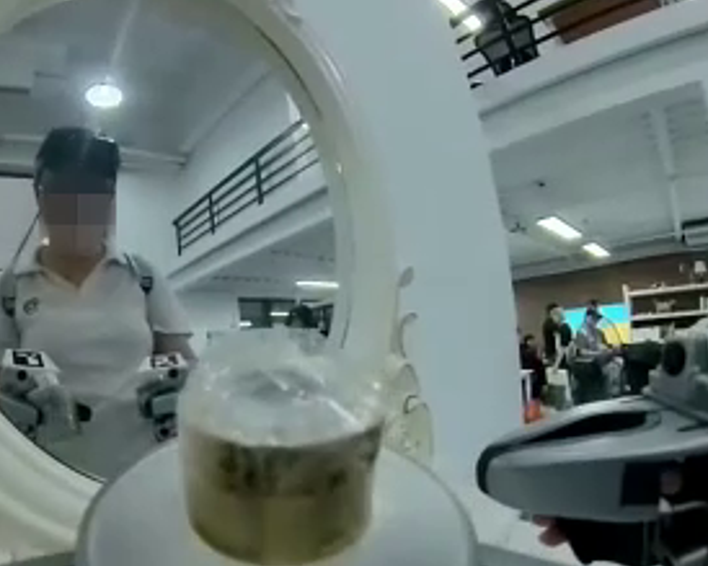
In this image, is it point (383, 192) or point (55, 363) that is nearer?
point (55, 363)

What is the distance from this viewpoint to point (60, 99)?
0.287 metres

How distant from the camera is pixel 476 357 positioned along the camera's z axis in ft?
2.339

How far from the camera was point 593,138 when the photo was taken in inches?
108.83

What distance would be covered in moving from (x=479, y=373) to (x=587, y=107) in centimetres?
251.0

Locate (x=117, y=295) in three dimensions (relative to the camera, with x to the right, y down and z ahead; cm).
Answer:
(-20.4, 0.6, 29.9)

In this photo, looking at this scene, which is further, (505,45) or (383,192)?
(505,45)

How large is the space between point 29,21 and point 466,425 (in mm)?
793

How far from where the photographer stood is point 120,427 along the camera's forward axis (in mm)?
268

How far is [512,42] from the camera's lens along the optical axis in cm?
285.2

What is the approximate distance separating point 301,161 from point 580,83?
2743 millimetres

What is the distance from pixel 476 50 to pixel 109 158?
3.613 m

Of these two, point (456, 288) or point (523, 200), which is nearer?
point (456, 288)

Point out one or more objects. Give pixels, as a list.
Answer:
- small container [277, 564]

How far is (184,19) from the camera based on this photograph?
403mm

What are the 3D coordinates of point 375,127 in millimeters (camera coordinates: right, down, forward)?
(37, -229, 580)

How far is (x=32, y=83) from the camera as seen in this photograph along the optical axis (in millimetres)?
266

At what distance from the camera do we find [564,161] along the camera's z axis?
3224mm
